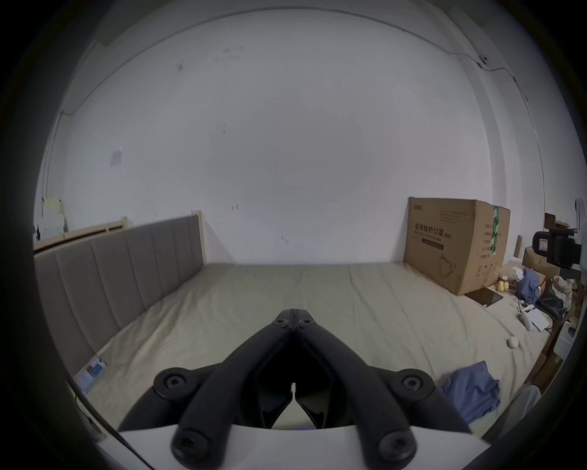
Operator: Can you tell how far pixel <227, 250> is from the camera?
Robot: 116.8 centimeters
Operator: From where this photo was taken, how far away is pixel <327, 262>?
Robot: 119.1 centimeters
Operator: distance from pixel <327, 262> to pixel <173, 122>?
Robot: 164.5 centimeters
